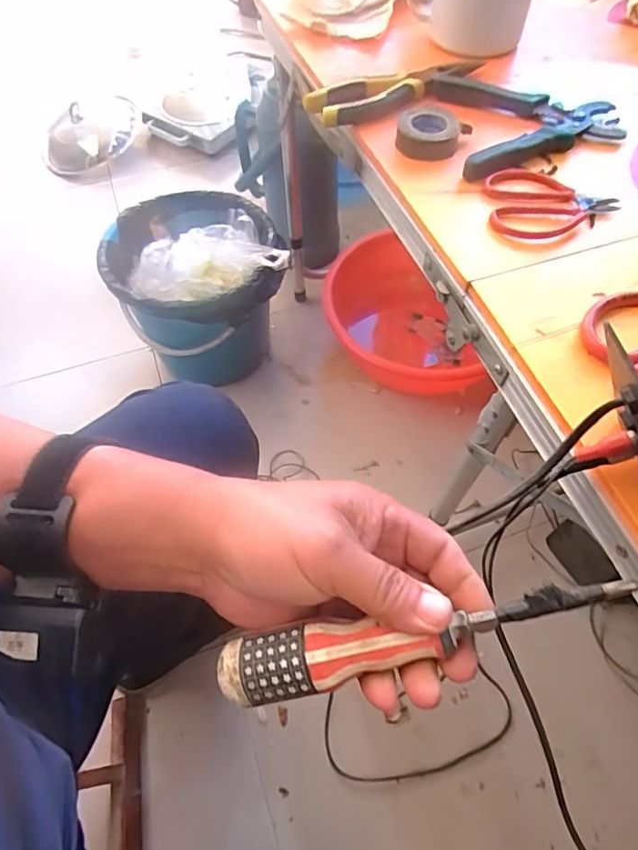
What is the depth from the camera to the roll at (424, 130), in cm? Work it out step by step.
Opposite edges: (395, 132), (462, 132)
True size parallel to the image plane ≈ 5.8 cm
Apparent size = 462 − 395 = 67 px
Focal length ≈ 520 px
Distance = focal length × true size ÷ apparent size = 520 × 5.8 ÷ 67 = 45.0 cm
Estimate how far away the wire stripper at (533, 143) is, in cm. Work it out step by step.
Opposite edges: (462, 177), (625, 131)
True size parallel to the image plane ≈ 14.9 cm
Apparent size = √((625 − 462)² + (177 − 131)²) = 169 px
Distance = focal length × true size ÷ apparent size = 520 × 14.9 ÷ 169 = 45.8 cm
